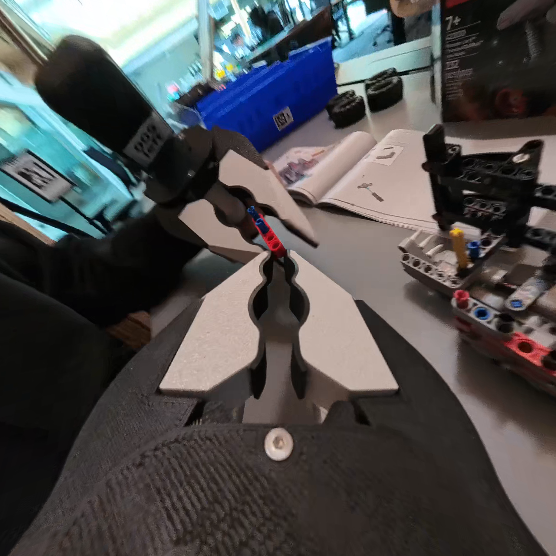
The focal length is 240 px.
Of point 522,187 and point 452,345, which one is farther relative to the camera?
point 452,345

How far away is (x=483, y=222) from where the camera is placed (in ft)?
0.495

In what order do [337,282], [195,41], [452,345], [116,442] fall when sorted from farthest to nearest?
[195,41]
[337,282]
[452,345]
[116,442]

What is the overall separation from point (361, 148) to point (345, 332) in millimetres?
310

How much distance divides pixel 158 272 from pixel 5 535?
23.0 cm

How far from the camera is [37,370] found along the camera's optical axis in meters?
0.209

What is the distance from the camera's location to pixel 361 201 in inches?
10.01

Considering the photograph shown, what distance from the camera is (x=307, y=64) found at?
1.550 ft

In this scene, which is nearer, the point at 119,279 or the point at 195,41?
the point at 119,279

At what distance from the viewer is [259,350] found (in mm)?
74

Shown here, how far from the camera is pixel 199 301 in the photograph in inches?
3.68

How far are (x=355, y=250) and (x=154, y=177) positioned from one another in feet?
0.612

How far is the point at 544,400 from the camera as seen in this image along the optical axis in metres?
0.112

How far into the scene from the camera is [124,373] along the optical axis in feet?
0.222

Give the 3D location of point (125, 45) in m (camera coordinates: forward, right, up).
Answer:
(4.357, -2.765, 4.191)

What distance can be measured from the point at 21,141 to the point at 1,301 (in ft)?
20.010

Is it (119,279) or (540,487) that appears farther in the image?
(119,279)

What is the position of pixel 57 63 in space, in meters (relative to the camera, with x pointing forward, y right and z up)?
(0.127, -0.116, 0.112)

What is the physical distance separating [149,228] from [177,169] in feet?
0.397

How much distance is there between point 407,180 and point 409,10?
1.037ft

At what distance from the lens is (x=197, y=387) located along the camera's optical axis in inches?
2.53

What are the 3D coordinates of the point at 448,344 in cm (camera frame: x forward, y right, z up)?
(14.3, 9.9, -3.9)

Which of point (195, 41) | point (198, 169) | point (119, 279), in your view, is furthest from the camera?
point (195, 41)
